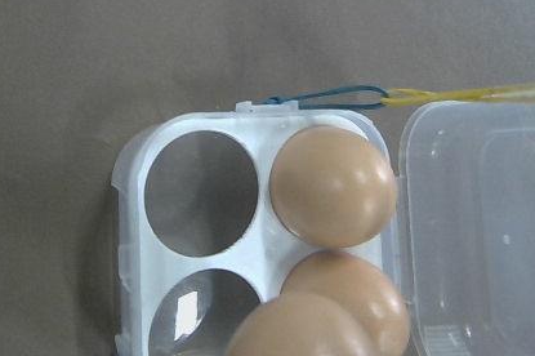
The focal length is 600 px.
How wide does the hand have to open to take the egg at (331,185)?

Approx. 0.044 m.

Depth to the egg at (331,185), please.

Approx. 0.204 m.

